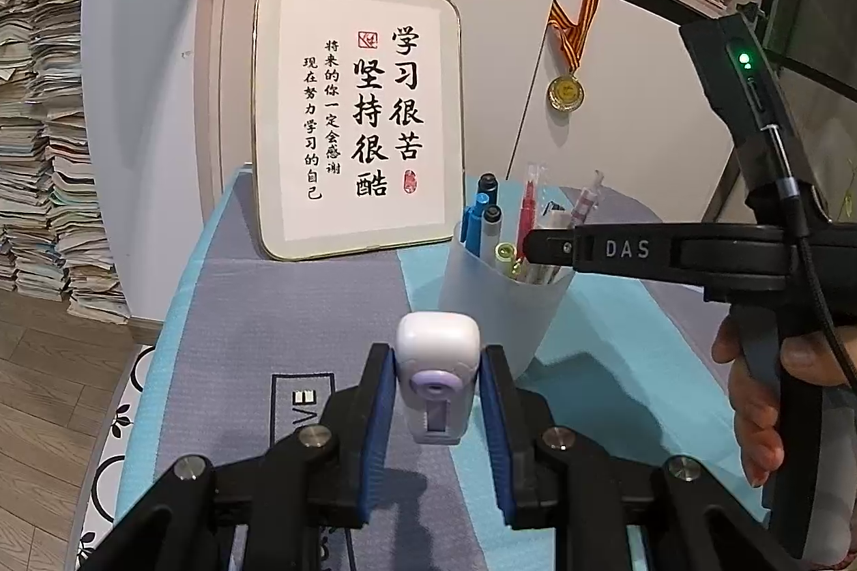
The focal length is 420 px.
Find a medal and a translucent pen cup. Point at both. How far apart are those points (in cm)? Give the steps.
Medal: at (567, 94), depth ≈ 66.4 cm
Translucent pen cup: at (514, 312), depth ≈ 22.2 cm
Gap in the image plane ≈ 35.2 cm
Depth gap = 66.4 - 22.2 = 44.2 cm
Total distance = √(gap in the image plane² + depth gap²) = √(35.2² + 44.2²) = 56.5 cm
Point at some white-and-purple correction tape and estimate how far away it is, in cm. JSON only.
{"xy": [438, 346], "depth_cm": 11.0}
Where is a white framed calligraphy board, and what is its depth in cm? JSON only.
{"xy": [355, 78], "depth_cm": 33.0}
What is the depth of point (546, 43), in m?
0.623
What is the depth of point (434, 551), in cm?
16.7
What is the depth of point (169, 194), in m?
0.605
